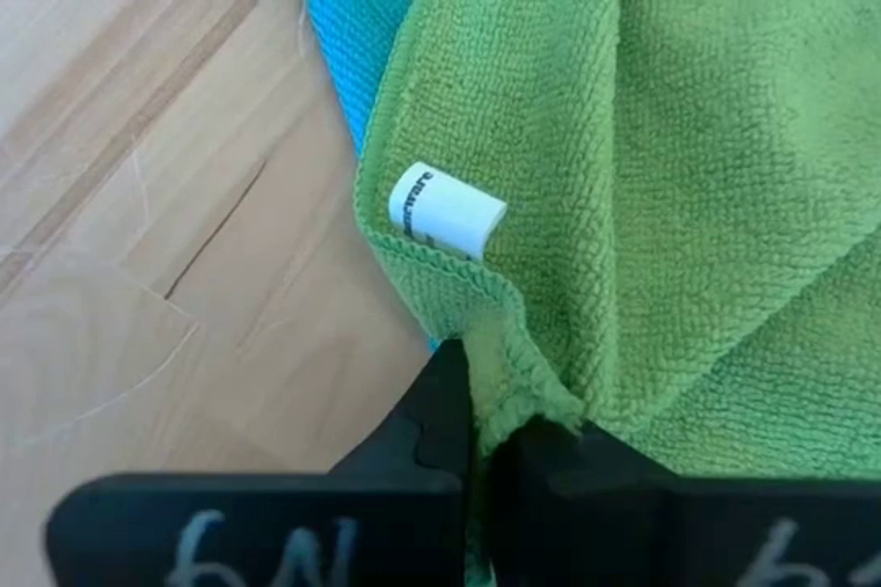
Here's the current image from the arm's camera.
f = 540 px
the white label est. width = 15mm.
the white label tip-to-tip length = 22mm.
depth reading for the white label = 110mm.
